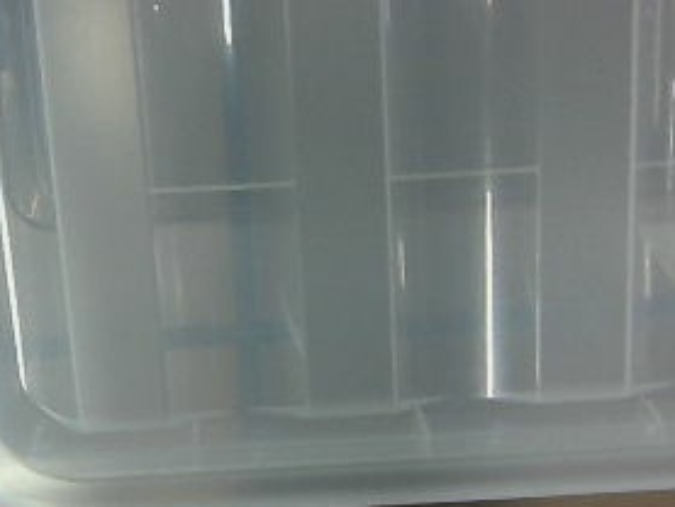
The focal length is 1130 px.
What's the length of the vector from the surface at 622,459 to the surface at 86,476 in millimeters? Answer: 139
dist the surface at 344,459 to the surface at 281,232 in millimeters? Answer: 62
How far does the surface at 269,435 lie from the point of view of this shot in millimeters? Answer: 305
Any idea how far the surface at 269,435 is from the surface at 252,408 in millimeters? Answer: 9
